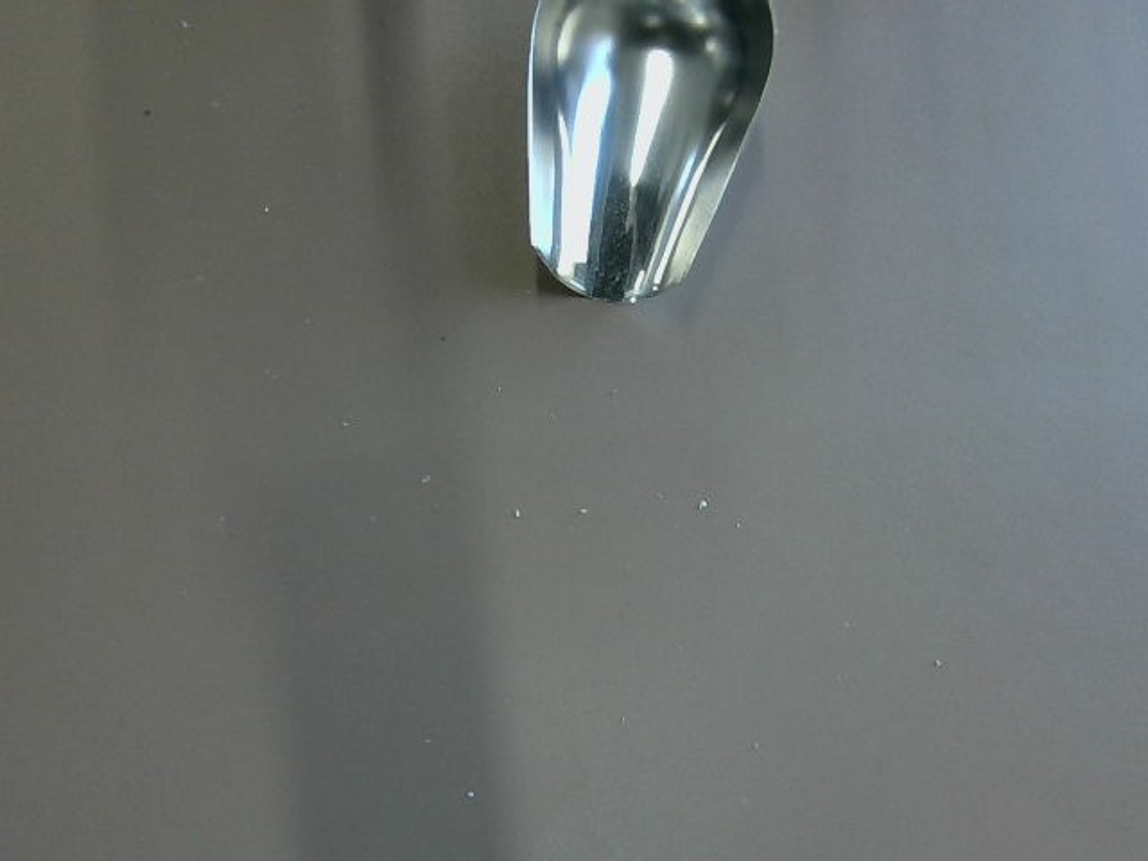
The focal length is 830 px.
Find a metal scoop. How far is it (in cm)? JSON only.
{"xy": [648, 88], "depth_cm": 34.0}
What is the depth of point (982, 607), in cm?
35.6
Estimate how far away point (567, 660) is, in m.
0.358
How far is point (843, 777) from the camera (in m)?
0.355
